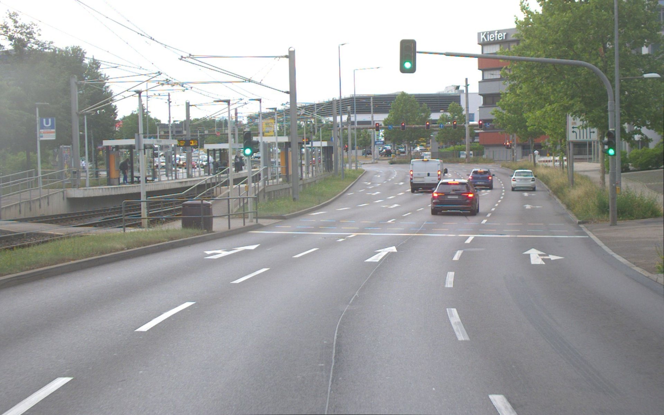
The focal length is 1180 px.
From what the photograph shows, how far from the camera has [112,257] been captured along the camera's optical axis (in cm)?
2163

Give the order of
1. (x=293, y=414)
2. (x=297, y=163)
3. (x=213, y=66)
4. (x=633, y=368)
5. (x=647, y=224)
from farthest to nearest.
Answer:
(x=297, y=163) > (x=213, y=66) > (x=647, y=224) > (x=633, y=368) > (x=293, y=414)

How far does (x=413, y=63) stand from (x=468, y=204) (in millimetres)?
10171

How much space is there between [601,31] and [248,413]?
40.3 meters

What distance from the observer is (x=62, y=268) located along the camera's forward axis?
19.2 meters

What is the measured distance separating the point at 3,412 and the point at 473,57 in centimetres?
3057

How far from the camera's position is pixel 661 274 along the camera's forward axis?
2017 cm

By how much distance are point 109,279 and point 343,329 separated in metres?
7.06

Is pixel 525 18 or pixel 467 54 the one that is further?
pixel 525 18

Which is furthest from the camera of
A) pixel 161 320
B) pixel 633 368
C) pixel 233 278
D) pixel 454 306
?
pixel 233 278

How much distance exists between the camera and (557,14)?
48.2m

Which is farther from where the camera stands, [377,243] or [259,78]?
[259,78]

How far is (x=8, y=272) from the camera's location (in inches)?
695

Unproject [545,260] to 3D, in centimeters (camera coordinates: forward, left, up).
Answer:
(2371, -432, -115)

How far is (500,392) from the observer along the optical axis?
8954 millimetres

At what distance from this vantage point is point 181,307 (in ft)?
49.0

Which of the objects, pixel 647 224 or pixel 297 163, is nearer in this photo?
pixel 647 224

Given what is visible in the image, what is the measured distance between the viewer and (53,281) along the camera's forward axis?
709 inches

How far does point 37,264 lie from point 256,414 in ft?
40.1

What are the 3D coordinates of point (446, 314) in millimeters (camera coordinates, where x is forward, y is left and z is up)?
(14158, -1394, -1322)

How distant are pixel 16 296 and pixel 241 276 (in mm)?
4666

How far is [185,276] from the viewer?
19.5 metres

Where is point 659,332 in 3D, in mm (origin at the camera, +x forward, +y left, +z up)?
(12783, -3557, -1388)
